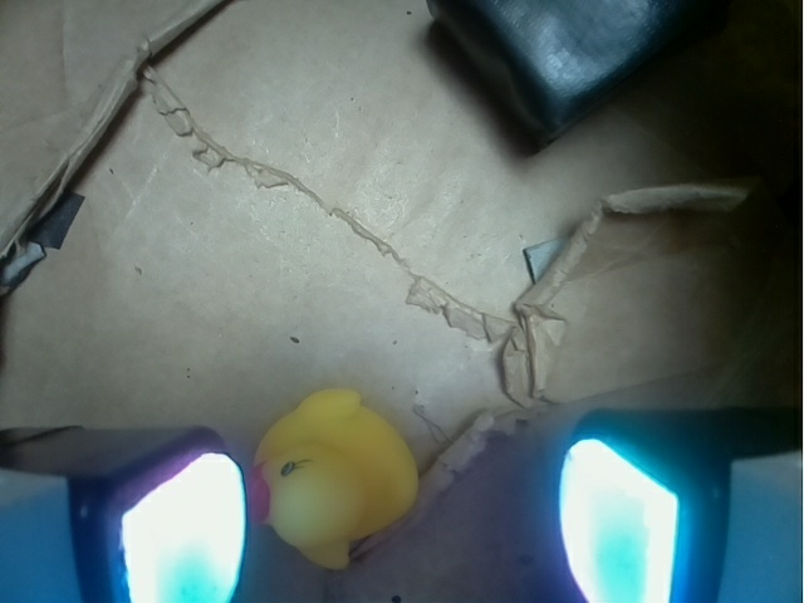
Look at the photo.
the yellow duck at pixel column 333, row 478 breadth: 30 mm
